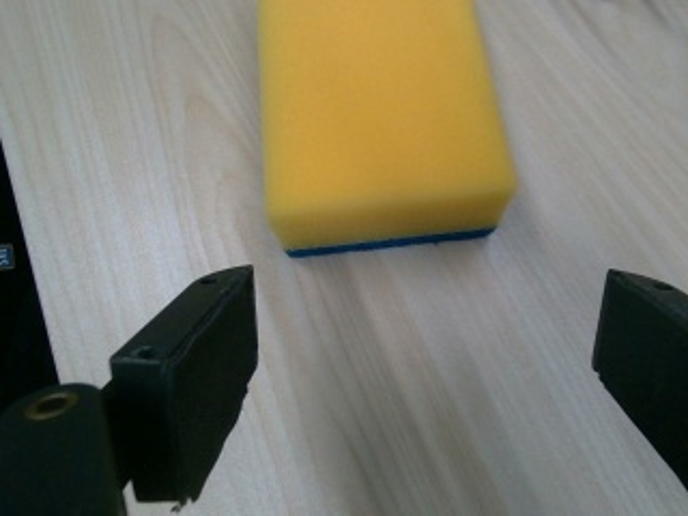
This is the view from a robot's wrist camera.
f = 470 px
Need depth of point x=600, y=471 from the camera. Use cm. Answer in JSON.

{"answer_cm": 12.9}

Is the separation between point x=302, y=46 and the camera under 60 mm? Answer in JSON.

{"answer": false}

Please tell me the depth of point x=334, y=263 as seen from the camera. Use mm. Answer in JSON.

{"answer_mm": 155}

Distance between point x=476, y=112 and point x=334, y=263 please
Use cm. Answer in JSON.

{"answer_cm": 6.4}

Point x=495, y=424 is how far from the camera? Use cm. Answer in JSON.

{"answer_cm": 13.5}

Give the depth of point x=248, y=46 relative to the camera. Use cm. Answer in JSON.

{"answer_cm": 18.7}

